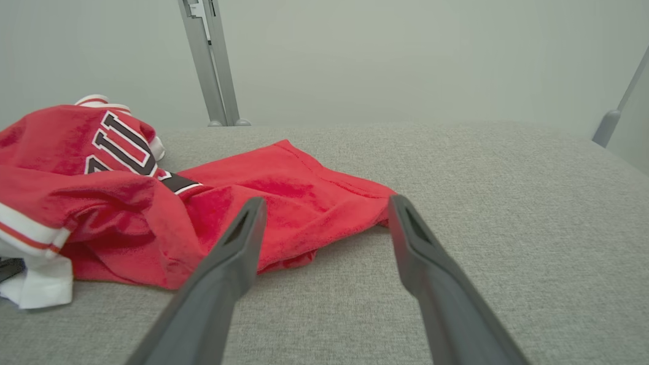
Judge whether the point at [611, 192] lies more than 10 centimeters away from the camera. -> yes
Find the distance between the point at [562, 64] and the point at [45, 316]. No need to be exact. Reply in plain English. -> Around 94 centimeters.
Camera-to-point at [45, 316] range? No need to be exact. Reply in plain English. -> That's 18 centimeters.
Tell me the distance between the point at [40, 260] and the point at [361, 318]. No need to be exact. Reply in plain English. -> It comes to 19 centimeters.
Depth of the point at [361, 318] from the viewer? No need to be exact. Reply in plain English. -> Roughly 18 centimeters.
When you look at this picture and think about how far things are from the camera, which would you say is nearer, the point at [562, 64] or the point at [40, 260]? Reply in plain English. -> The point at [40, 260] is nearer.
